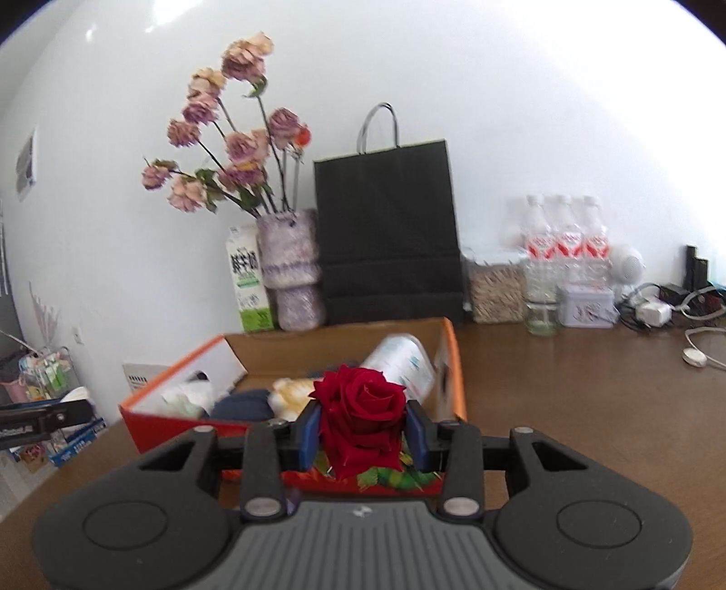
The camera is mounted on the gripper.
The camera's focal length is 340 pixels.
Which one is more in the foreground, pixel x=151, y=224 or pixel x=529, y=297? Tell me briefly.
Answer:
Of pixel x=151, y=224 and pixel x=529, y=297, nearest the camera position is pixel x=529, y=297.
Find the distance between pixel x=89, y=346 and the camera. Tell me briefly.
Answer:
In this image, the depth of pixel x=89, y=346 is roughly 116.2 centimetres.
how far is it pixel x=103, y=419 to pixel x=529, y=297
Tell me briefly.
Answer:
Between pixel x=103, y=419 and pixel x=529, y=297, the distance is 190.1 centimetres.
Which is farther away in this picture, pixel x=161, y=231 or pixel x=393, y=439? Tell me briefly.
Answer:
Between pixel x=161, y=231 and pixel x=393, y=439, the one lying at greater depth is pixel x=161, y=231.
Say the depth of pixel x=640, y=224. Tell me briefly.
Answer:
The camera sees pixel x=640, y=224 at a depth of 51.6 centimetres.
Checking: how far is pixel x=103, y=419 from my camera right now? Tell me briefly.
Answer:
Pixel x=103, y=419 lies at roughly 132.6 centimetres from the camera.
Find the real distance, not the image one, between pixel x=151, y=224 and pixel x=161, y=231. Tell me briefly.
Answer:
Pixel x=151, y=224 and pixel x=161, y=231 sit about 5.1 centimetres from each other.
